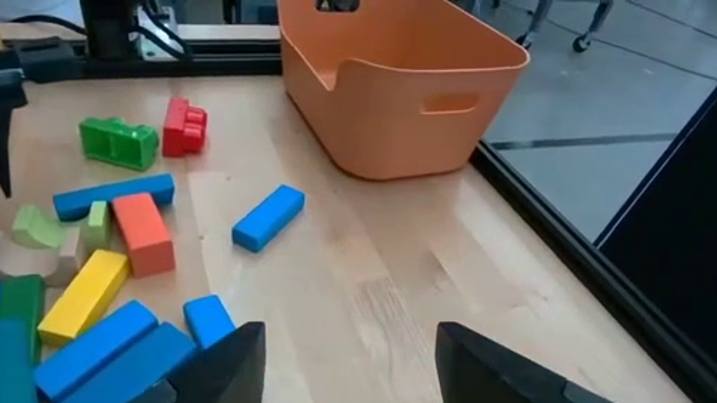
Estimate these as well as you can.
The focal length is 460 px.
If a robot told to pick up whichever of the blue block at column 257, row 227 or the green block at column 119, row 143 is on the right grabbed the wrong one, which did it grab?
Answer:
the green block
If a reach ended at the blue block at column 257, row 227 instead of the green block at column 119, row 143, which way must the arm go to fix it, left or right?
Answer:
left
